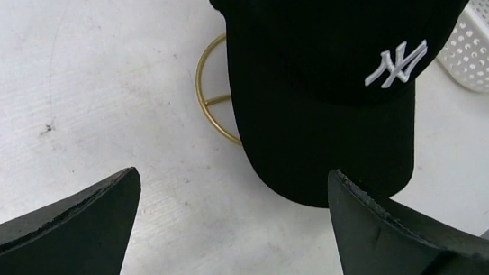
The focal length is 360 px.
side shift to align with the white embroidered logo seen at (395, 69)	Right: 8.8 cm
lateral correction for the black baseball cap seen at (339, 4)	Right
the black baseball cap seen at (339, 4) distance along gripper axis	7.9 cm
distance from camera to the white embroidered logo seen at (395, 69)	19.9 cm
